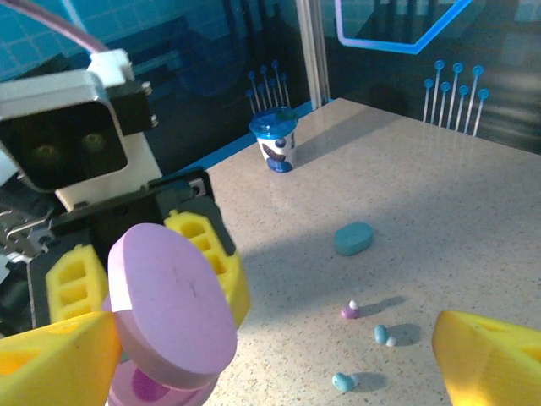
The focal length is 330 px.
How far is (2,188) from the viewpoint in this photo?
240 mm

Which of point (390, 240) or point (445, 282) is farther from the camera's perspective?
point (390, 240)

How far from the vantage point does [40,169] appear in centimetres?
13.4

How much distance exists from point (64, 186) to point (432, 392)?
37.3 centimetres

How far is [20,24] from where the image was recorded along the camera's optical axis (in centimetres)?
53.1

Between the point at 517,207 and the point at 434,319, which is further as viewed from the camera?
the point at 517,207

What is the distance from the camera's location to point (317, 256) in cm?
49.9

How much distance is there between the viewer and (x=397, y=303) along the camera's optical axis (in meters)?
0.415

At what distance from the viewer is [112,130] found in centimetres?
14.0

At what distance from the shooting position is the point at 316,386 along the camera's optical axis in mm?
360

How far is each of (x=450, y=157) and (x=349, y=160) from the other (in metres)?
0.185

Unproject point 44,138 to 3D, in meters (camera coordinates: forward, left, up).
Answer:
(0.127, 0.088, 0.026)

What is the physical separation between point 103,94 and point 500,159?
0.649 metres

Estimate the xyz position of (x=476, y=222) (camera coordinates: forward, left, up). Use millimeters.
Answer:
(485, -302, -24)

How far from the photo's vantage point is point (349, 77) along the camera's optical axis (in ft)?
2.767

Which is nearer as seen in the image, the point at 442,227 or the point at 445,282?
the point at 445,282

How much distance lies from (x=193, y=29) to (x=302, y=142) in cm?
33.2
